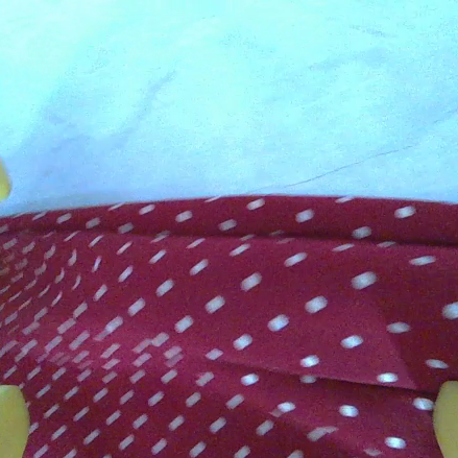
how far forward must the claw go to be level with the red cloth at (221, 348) 0.03 meters
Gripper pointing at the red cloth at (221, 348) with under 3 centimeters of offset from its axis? yes
